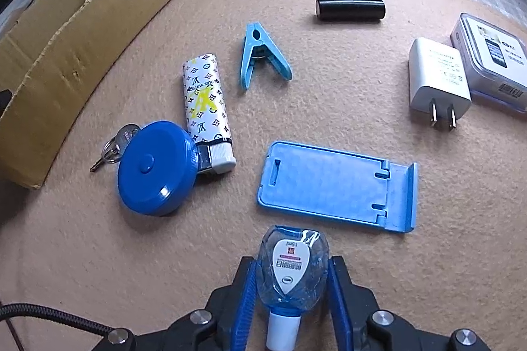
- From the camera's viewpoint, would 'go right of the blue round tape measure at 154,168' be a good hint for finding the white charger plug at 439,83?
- Yes.
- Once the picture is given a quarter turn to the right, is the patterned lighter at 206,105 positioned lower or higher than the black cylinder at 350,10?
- Higher.
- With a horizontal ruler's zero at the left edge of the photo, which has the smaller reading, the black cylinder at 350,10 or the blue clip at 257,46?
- The blue clip.
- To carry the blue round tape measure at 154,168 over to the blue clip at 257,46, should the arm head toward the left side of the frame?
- No.
